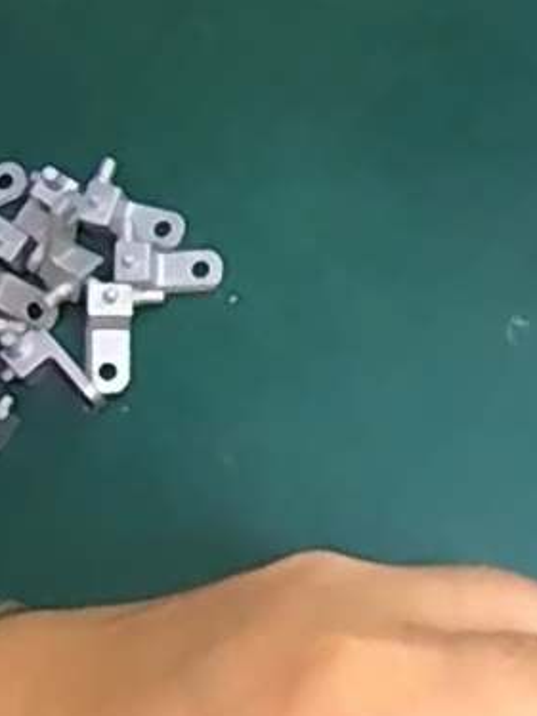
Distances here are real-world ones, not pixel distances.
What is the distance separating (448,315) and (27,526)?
0.105 metres

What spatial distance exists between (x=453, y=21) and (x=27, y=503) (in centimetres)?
15.5

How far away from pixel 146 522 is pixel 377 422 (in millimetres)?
55

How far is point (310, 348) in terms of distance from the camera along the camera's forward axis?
272 millimetres

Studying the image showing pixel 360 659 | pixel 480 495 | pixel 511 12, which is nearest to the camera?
pixel 360 659

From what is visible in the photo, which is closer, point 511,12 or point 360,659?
point 360,659

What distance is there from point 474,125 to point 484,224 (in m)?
0.026

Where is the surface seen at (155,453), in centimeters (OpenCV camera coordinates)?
(-2.5, 2.1, 27.4)

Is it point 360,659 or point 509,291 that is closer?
point 360,659

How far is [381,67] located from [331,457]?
0.316 ft

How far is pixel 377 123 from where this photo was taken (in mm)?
284

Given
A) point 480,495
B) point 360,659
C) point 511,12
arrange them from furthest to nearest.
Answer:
point 511,12 → point 480,495 → point 360,659

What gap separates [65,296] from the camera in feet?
0.911

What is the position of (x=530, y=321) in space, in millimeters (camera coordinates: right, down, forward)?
(60, -8, 271)

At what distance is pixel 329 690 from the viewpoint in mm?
181

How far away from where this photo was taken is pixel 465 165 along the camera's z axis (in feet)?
0.923

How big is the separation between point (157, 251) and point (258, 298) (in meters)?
0.026

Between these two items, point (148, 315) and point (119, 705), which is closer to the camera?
point (119, 705)

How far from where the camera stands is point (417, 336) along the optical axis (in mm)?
272

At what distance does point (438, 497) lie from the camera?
26.5cm

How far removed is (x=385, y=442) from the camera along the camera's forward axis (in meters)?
0.268

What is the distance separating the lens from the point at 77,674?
0.654ft

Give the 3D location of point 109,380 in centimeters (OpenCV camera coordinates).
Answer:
(-3.5, 0.5, 27.5)
